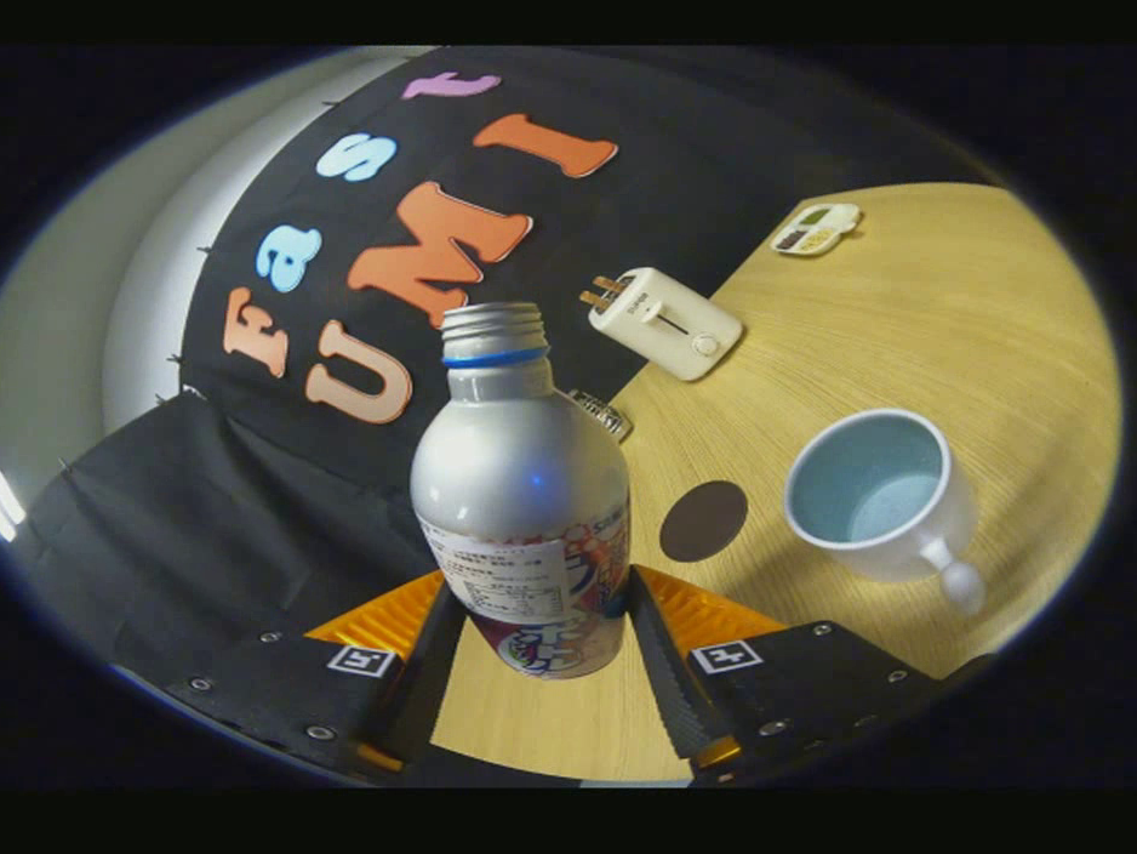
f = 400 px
Would the toaster need a longer hook than the bottle near column 523, row 502 to pull it in to the camera?
yes
In a re-render with exponential distance fog, which would show weaker contrast, the bottle near column 523, row 502 or the toaster?
the toaster
